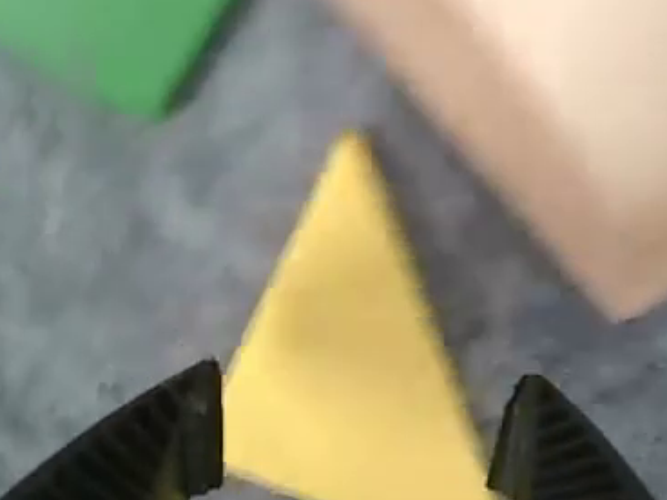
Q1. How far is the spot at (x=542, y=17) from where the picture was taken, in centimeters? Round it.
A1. 12 cm.

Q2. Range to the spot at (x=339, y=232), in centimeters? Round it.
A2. 13 cm.

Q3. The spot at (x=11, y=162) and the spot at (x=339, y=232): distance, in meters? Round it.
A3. 0.05 m.

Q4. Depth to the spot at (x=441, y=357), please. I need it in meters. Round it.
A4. 0.14 m.

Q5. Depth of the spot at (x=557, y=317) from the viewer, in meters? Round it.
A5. 0.15 m.

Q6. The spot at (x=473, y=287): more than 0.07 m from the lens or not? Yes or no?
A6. Yes.

